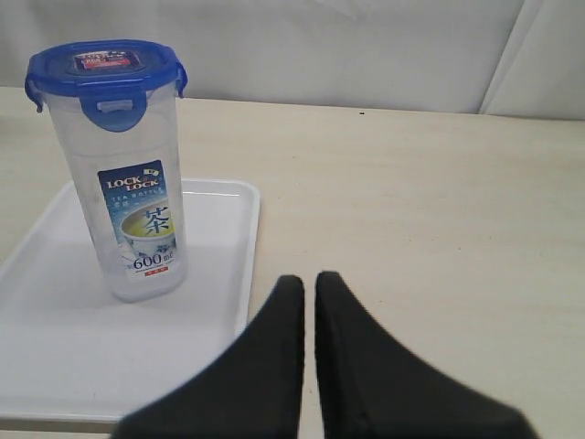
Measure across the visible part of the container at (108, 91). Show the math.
Actual span ≈ 18.6 cm
Edge pixels: (88, 42), (186, 274)
Span in pixels = √((186 - 88)² + (274 - 42)²) = 252 px
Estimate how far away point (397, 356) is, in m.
0.075
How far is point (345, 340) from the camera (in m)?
0.081
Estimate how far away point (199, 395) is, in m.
0.062
